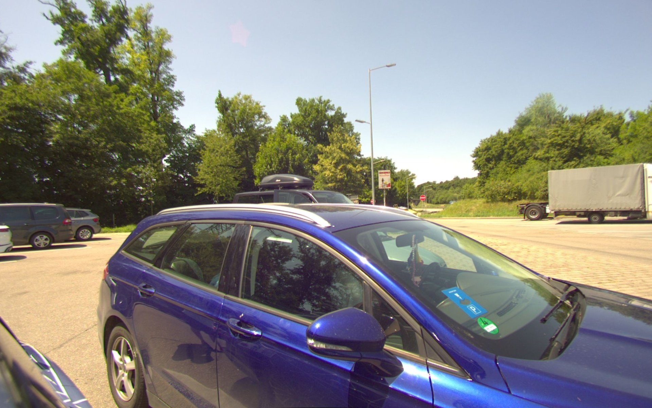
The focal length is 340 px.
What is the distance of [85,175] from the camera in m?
24.7

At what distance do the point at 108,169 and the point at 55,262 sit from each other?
17.9m

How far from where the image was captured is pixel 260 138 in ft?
167

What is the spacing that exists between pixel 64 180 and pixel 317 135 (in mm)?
52501

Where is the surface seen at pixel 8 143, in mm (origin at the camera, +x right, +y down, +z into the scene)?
(-19217, -3550, 20860)

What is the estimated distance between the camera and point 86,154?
84.9 feet

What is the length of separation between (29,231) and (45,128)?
17885mm

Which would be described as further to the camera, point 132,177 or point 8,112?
point 132,177

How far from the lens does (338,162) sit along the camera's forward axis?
80.0 ft

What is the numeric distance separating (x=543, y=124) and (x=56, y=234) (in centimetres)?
4955

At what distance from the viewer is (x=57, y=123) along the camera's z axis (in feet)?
78.0

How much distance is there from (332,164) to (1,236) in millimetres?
18039

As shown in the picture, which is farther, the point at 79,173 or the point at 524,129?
the point at 524,129

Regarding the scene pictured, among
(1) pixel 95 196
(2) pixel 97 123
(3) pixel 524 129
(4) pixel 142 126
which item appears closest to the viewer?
(2) pixel 97 123

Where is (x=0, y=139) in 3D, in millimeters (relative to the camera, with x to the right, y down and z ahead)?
(-19184, -3666, 20292)

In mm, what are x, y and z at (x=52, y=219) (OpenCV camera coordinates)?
(-10224, 619, 12908)

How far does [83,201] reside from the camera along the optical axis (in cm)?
2673

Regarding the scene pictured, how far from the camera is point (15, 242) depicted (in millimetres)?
12179

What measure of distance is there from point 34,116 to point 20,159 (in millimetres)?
4584

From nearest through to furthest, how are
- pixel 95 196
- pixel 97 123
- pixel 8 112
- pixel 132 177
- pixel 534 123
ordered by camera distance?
pixel 8 112 < pixel 97 123 < pixel 95 196 < pixel 132 177 < pixel 534 123

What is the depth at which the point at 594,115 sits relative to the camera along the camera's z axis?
4019cm

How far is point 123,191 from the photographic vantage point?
1065 inches

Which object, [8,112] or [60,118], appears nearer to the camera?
[8,112]
